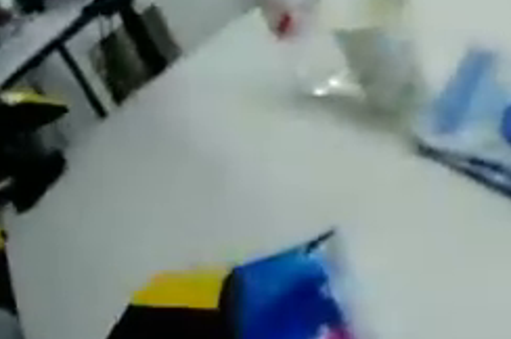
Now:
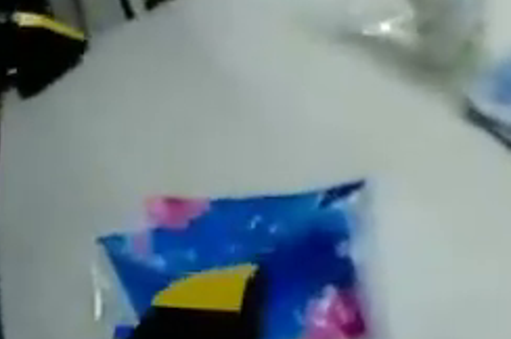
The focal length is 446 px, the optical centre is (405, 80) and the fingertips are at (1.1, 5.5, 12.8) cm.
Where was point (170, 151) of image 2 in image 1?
[164, 234]
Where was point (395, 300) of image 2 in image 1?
[381, 327]
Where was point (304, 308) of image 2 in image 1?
out of view
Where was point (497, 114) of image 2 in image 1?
[442, 144]
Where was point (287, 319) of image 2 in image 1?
out of view
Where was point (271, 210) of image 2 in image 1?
[262, 271]
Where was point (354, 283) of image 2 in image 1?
[342, 318]
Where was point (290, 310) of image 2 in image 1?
out of view
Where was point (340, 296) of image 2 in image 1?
[333, 331]
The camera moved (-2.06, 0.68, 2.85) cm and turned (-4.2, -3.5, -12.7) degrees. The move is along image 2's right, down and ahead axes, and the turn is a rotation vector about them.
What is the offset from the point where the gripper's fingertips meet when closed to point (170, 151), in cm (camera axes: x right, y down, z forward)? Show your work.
Same point in image 1: (164, 234)
Lens distortion: too large to triangulate
Depth ~ 27.6 cm
Right of the camera ~ -16.3 cm
Down from the camera ~ 4.9 cm
From the fingertips = (right, down, depth) - fingertips = (-16.3, 4.9, 27.6) - (1.1, 5.5, 12.8) = (-17.4, -0.6, 14.8) cm
Between the fingers? no
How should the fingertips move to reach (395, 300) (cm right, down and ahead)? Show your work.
Same point in image 1: (381, 327)
Lens distortion: too large to triangulate
Depth ~ 17.8 cm
Right of the camera ~ -0.4 cm
Down from the camera ~ 9.7 cm
From the fingertips = (right, down, depth) - fingertips = (-0.4, 9.7, 17.8) - (1.1, 5.5, 12.8) = (-1.5, 4.2, 5.0) cm
Between the fingers? no
